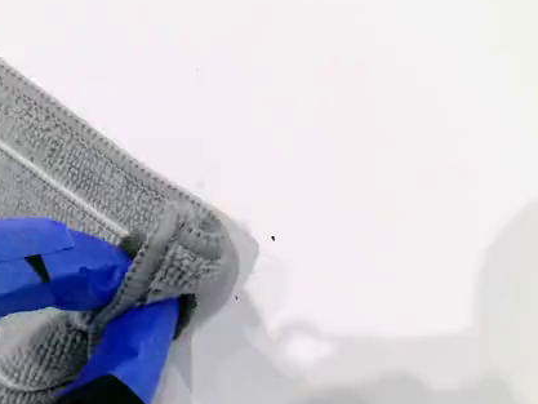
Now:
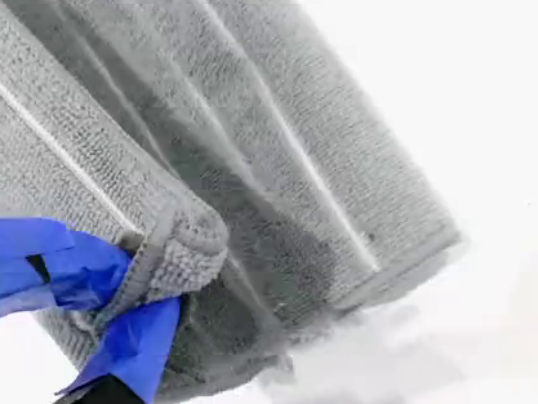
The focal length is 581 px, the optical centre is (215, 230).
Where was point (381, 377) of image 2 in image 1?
out of view
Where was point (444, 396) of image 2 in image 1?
out of view
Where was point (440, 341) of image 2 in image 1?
out of view
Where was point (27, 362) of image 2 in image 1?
out of view
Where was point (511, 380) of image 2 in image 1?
out of view
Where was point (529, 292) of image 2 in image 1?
out of view
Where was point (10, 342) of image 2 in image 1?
out of view
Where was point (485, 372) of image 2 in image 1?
out of view
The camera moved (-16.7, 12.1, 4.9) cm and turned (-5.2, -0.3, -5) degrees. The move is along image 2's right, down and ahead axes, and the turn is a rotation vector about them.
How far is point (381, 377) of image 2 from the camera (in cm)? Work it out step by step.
In image 1: out of view, so can't triangulate
Estimated depth ≈ 19.3 cm
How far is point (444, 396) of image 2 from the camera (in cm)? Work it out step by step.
In image 1: out of view, so can't triangulate
Estimated depth ≈ 18.5 cm
